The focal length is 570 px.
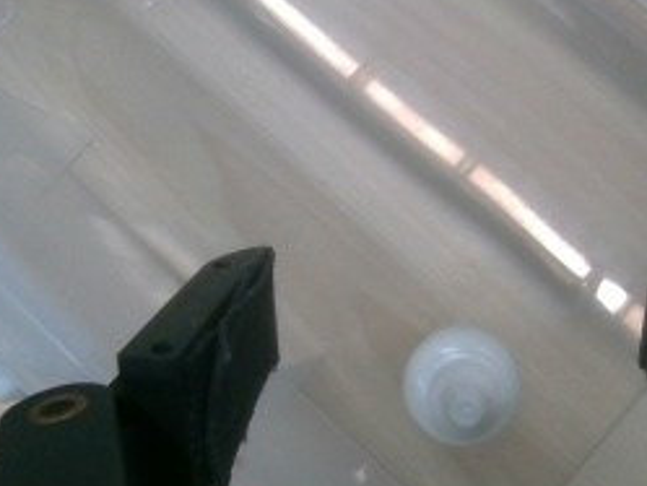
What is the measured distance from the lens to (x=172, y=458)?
72 mm

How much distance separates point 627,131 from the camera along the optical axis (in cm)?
19.3

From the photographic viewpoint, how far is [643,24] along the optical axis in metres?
0.196

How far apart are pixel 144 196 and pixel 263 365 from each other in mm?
145

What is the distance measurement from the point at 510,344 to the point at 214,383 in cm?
14.2

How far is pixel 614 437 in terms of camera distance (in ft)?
0.601

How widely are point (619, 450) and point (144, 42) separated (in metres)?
0.233

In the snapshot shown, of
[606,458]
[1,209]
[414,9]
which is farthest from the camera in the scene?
[1,209]

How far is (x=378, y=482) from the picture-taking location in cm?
19.7

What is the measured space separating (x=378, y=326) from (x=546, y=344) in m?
0.060

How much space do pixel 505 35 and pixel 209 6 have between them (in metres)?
0.116

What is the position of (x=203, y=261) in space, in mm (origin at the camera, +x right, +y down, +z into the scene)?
(-43, 7, 218)

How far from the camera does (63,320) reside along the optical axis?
22.6 cm

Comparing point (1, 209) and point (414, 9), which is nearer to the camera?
point (414, 9)

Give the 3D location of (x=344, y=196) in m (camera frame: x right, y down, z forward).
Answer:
(0.008, -0.017, 0.211)

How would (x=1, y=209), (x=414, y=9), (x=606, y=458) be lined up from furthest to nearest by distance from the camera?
(x=1, y=209) > (x=414, y=9) > (x=606, y=458)

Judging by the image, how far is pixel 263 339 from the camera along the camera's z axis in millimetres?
97

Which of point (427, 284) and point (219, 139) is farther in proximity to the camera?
point (219, 139)

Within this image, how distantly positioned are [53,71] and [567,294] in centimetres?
21.5

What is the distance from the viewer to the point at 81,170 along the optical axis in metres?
0.231

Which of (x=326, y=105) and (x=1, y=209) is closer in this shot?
(x=326, y=105)

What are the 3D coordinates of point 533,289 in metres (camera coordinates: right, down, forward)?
(0.075, 0.017, 0.194)

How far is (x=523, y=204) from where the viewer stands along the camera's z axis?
0.198 metres
